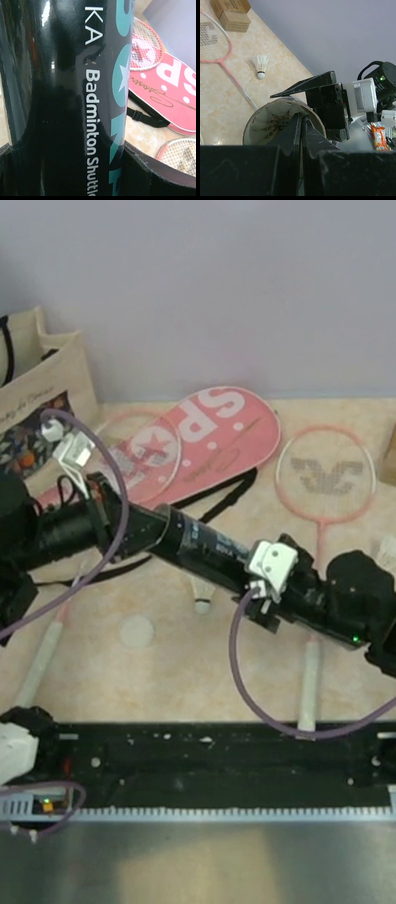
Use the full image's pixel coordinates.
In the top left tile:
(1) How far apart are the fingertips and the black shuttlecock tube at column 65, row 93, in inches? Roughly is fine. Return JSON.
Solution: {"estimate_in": 3}
